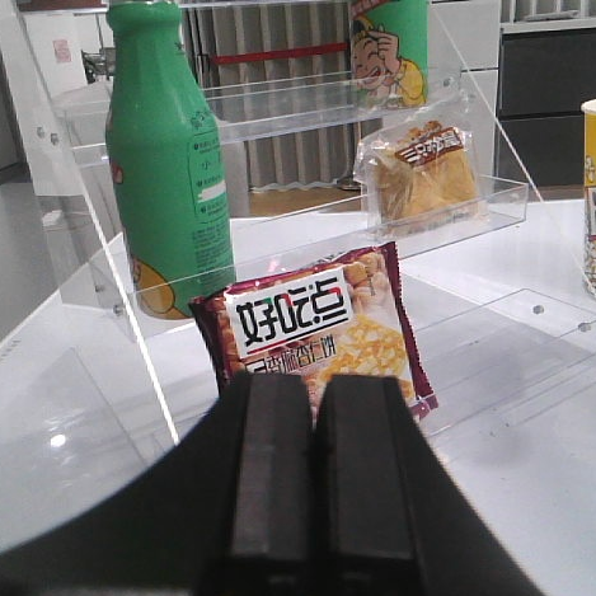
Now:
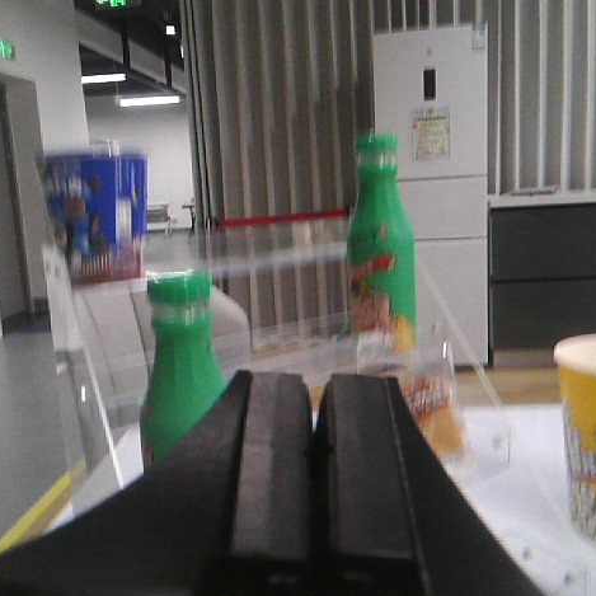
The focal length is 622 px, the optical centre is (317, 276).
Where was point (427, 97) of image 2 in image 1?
out of view
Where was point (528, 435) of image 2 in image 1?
[539, 224]
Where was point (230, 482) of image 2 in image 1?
on the gripper
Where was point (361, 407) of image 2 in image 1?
on the gripper
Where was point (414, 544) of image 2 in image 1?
on the gripper
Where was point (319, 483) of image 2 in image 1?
on the gripper
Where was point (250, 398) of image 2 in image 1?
on the gripper
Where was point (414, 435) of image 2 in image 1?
on the gripper
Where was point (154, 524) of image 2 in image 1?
on the gripper
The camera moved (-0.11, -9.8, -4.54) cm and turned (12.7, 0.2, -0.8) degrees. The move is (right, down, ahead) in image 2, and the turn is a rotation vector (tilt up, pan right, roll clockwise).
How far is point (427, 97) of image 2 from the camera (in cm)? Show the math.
In image 1: out of view, so can't triangulate
Estimated depth: about 297.9 cm
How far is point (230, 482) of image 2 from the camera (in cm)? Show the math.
In image 1: it moves with the camera, so can't triangulate
Estimated depth: about 8.1 cm
